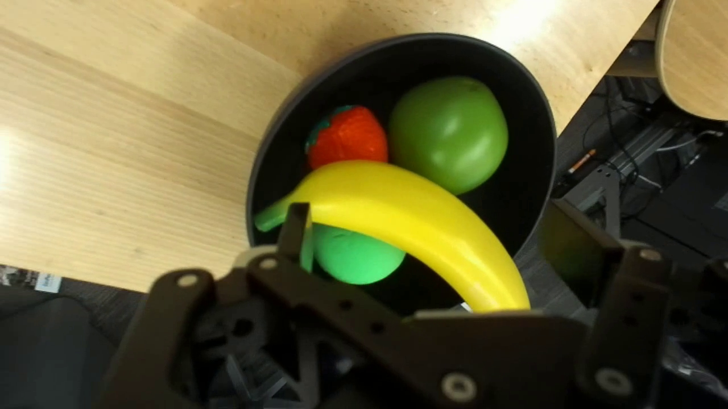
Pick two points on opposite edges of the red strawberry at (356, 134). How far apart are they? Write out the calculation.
Real span ~ 3.7 cm
Edge pixels: (315, 139), (384, 132)
Span in pixels = sqrt((384 - 315)**2 + (139 - 132)**2) = 69 px
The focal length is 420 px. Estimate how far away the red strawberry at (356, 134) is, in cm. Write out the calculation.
Depth = focal length * real span / span in pixels = 420 * 3.7 / 69 = 22.5 cm
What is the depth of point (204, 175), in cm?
23.9
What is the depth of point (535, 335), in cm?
8.7
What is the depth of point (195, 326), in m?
0.093
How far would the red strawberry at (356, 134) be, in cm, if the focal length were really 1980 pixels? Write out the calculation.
Depth = focal length * real span / span in pixels = 1980 * 3.7 / 69 = 106.2 cm
